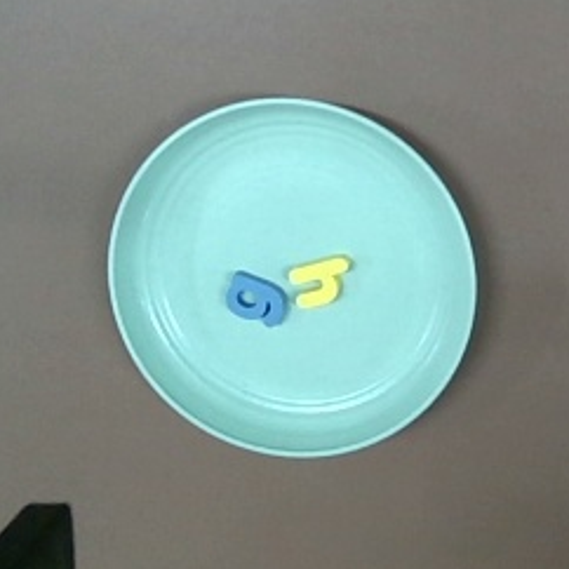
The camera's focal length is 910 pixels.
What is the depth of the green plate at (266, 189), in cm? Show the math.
Real span ≈ 20.0 cm
Edge pixels: (109, 277), (476, 277)
Span in pixels = 476 - 109 = 367 px
Distance from the camera = focal length * real span / span in pixels = 910 * 20.0 / 367 = 49.6 cm
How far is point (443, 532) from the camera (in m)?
0.539
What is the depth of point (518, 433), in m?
0.520
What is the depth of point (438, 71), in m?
0.480
